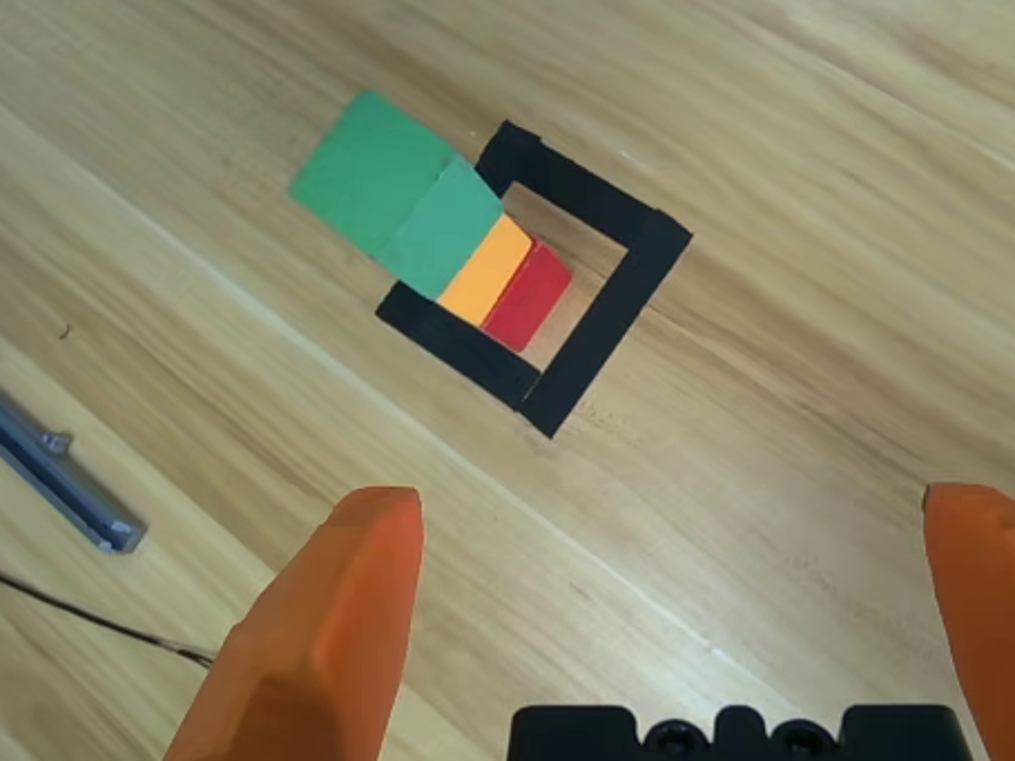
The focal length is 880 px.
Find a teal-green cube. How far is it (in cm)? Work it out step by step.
Location: (375, 168)
Endpoints: (331, 227), (410, 119)
Size in the image = sqrt((410 - 331)^2 + (227 - 119)^2) = 134 px
Physical size ≈ 3.9 cm
Depth = focal length * physical size / size in the image = 880 * 3.9 / 134 = 25.6 cm
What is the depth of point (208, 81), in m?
0.42
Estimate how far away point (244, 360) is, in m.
0.40
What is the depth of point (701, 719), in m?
0.34
